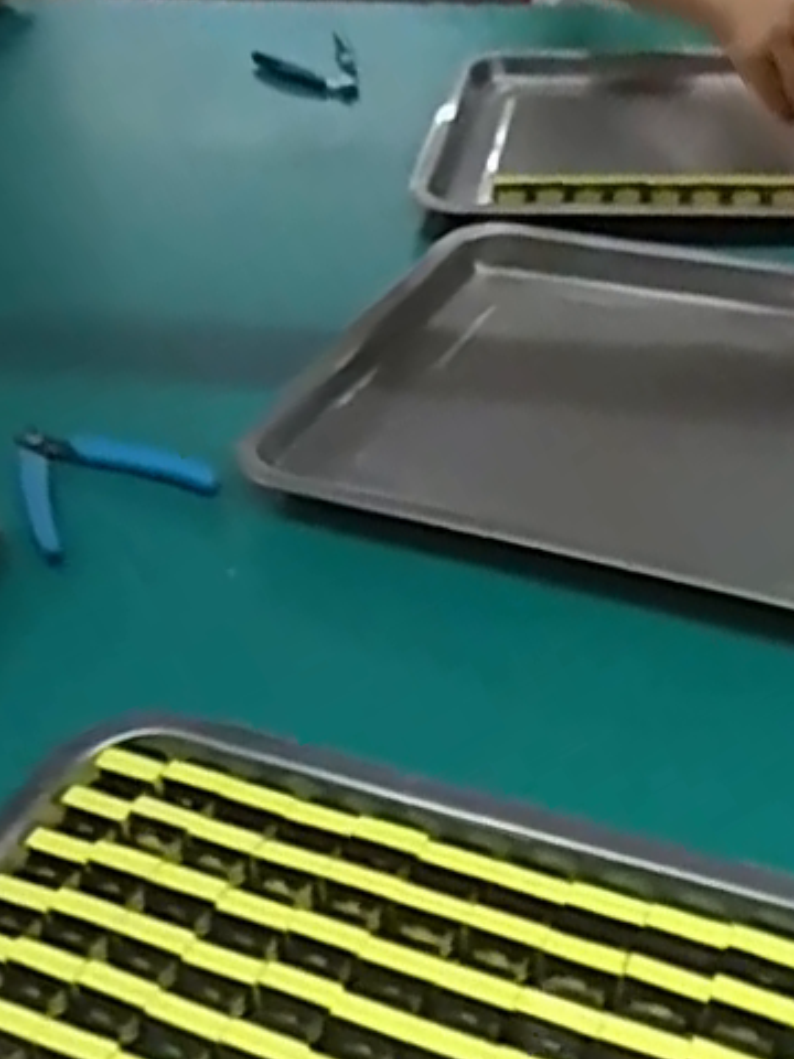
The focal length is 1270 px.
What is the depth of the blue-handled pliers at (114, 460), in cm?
62.5
